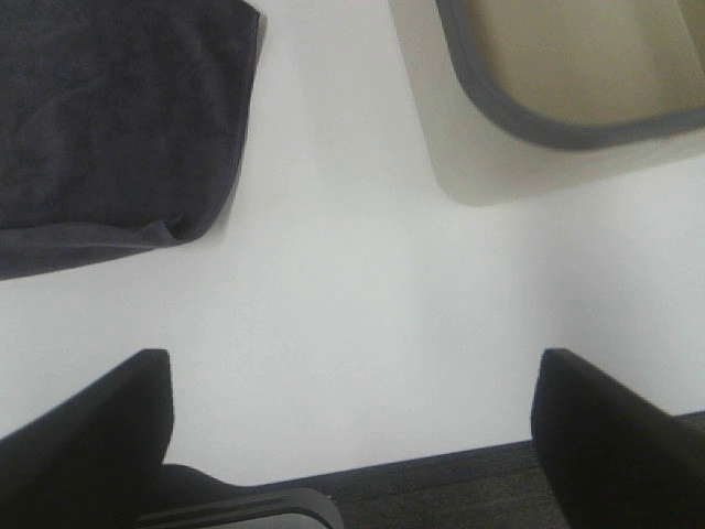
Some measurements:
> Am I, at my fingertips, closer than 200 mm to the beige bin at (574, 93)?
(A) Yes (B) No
B
